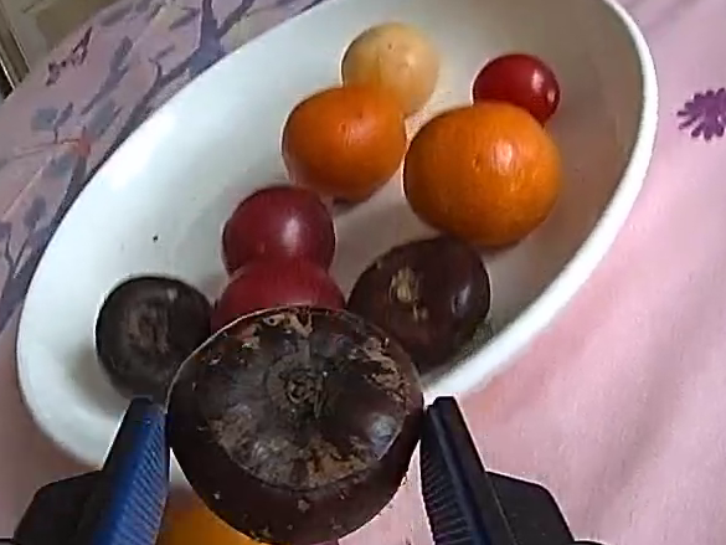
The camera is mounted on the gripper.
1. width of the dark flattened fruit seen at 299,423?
About 4.0 cm
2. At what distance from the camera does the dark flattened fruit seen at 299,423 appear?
About 11.6 cm
